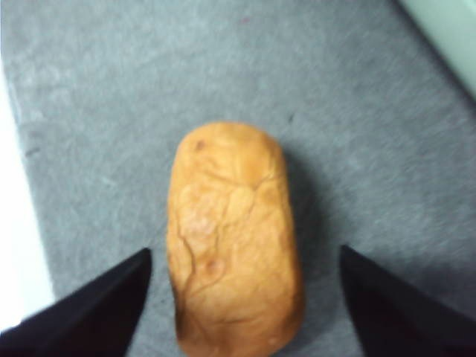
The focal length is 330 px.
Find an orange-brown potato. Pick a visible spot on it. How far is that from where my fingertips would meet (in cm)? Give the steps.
Where the fingertips would meet: at (246, 257), depth ≈ 12.3 cm
Orange-brown potato: at (235, 268), depth ≈ 10.5 cm
Ahead = object depth - fingertip depth = 10.5 - 12.3 = -1.8 cm
Right of the fingertips ≈ -0.4 cm
Down from the fingertips ≈ -0.1 cm
Total distance = sqrt(ahead^2 + right^2 + down^2) = sqrt((-1.8)^2 + (-0.4)^2 + (-0.1)^2) = 1.8 cm
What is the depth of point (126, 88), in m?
0.189
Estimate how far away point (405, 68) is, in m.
0.165
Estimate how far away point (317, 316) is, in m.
0.140
